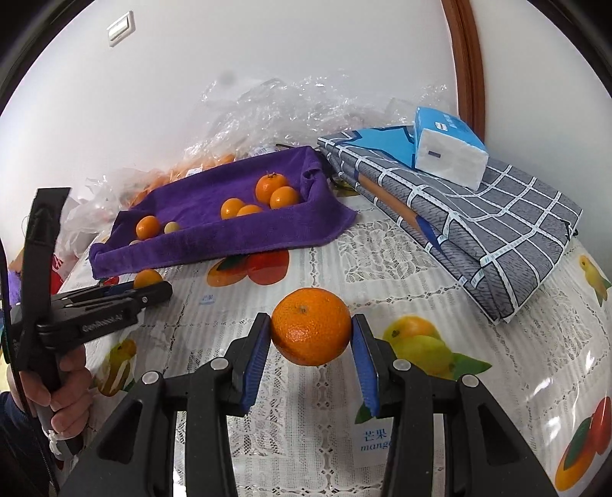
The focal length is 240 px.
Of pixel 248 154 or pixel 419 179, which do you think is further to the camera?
pixel 248 154

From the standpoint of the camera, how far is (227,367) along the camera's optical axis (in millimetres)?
74

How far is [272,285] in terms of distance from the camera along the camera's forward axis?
192mm

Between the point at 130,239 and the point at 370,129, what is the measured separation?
43.4cm

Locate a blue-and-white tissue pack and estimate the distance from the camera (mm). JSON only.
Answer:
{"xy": [447, 153], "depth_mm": 215}

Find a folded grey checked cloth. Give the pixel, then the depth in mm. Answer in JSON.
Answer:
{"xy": [478, 213], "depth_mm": 178}

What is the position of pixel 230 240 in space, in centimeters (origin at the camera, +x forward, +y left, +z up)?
(22.0, 7.8, 1.9)

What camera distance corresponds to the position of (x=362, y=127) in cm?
38.9

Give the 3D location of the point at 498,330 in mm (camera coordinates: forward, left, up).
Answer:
(119, -129, -49)

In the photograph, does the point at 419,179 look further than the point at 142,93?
No

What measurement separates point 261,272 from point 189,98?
48.9 centimetres

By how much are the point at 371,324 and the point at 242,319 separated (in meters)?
0.096

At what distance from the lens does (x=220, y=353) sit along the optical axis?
0.151m

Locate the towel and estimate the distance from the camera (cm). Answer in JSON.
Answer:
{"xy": [214, 248], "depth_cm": 22.5}

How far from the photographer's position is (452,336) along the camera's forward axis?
0.419 ft

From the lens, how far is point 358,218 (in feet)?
0.785

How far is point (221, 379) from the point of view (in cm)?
6.9

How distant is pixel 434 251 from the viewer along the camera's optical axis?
173 millimetres

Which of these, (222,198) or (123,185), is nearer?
(222,198)

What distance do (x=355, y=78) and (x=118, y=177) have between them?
1.796 ft
